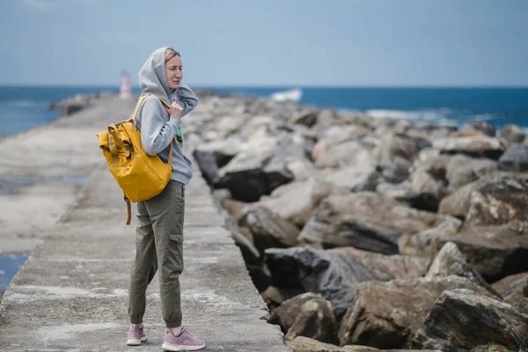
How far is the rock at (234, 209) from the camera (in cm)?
1665.6
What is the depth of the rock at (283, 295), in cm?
1075.0
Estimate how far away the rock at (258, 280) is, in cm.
1141.4
